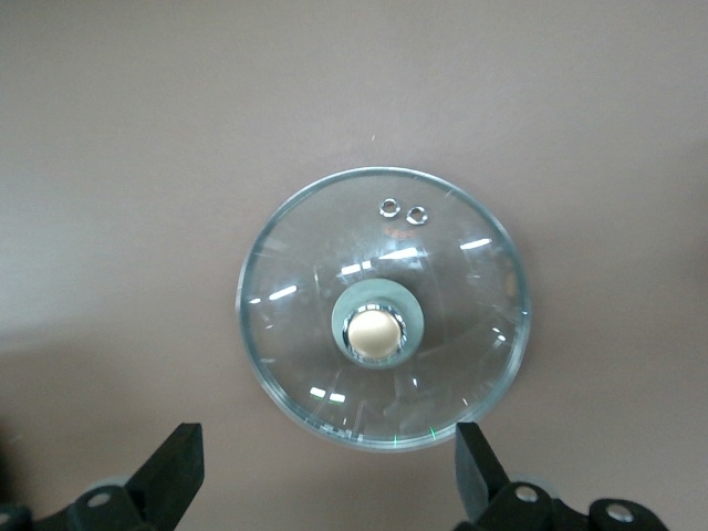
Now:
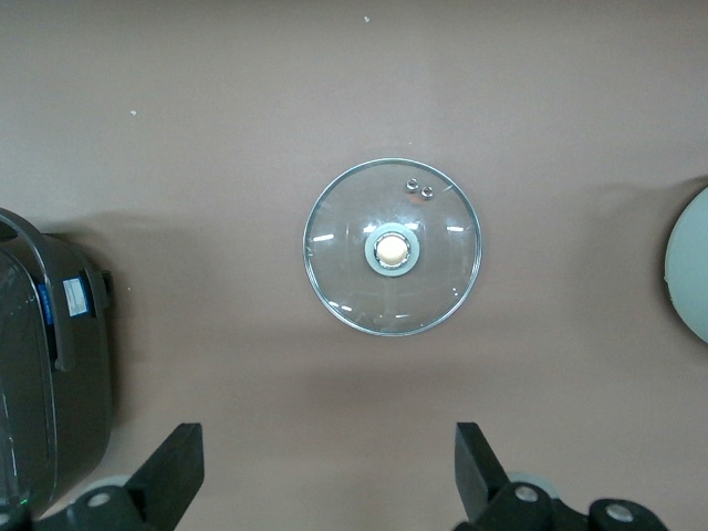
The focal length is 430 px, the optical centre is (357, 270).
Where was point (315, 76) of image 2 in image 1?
[197, 65]
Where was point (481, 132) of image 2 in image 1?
[488, 92]
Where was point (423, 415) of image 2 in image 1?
out of view
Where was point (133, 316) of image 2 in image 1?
[32, 476]
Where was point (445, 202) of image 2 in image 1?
[449, 223]
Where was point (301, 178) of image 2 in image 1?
[214, 232]
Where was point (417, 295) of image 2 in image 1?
[435, 378]
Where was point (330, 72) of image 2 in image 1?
[218, 52]
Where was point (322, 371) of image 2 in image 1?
[315, 509]
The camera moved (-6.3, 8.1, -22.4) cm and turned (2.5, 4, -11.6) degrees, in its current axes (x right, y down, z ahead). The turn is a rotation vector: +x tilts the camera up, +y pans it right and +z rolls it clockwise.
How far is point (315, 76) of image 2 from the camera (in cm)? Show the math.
Same point in image 1: (197, 65)
Lens distortion: small
Without the rotation = (197, 65) rotated by (-2.5, -4, 11.6) degrees = (209, 52)
Disparity in x = 209 - 315 = -106 px
Pixels from centre = 209 - 357 = -148 px
Depth = (focal length * move right - pixels from centre * move ahead) / disparity = (430 * (-6.3) - (-148) * (-22.4)) / (-106) = (-2709 - 3315.2) / (-106) = -6024.2 / (-106) = 56.8 cm
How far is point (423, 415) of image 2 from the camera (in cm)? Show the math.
Same point in image 1: out of view, so can't triangulate
Depth: about 60.2 cm
